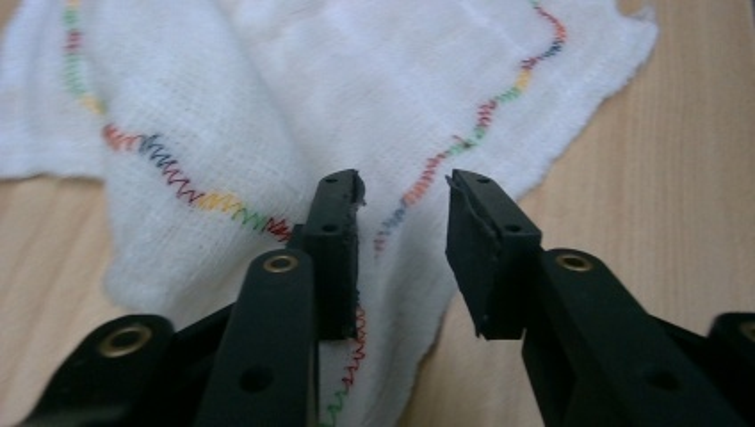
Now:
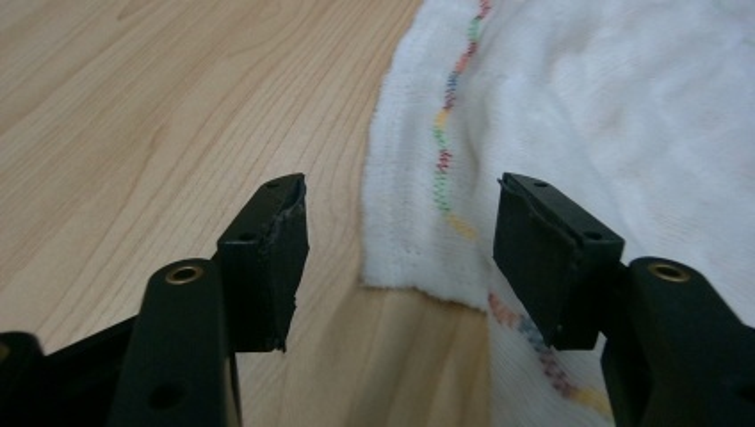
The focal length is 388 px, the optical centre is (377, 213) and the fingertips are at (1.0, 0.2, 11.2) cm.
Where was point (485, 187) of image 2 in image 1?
[84, 43]
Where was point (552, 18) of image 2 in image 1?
out of view
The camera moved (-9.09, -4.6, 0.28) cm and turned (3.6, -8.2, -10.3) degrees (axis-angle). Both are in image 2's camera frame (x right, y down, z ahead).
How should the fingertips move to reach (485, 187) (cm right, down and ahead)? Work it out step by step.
Match in image 1: (84, 43)
Lens distortion: small
Corrected for the turn = (84, 43) rotated by (-3.6, 8.2, 10.3) degrees = (197, 45)
Disparity in x = 197 - 485 = -288 px
Pixels from centre = 197 - 377 = -180 px
Depth = (focal length · move right - pixels from centre · move ahead) / disparity = (388 · (-9.09) - (-180) · 0.28) / (-288) = (-3526.92 - (-50.4)) / (-288) = -3476.52 / (-288) = 12.1 cm
Right of the camera = (x - centre x) · depth / focal length = (485 - 377) · 12.1 / 388 = 3.4 cm
Down from the camera = (y - centre y) · depth / focal length = (187 - 213) · 12.1 / 388 = -0.8 cm
From the fingertips = (right, down, depth) - fingertips = (3.4, -0.8, 12.1) - (1.0, 0.2, 11.2) = (2.4, -1.0, 0.9) cm
Between the fingers? maybe
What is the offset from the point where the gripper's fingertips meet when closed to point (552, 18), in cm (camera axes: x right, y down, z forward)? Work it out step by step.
Match in image 1: out of view, so can't triangulate
Depth by eye ≈ 17.6 cm
Right of the camera ≈ 8.0 cm
Down from the camera ≈ -9.0 cm
From the fingertips = (right, down, depth) - fingertips = (8.0, -9.0, 17.6) - (1.0, 0.2, 11.2) = (7.0, -9.2, 6.4) cm
Between the fingers? no
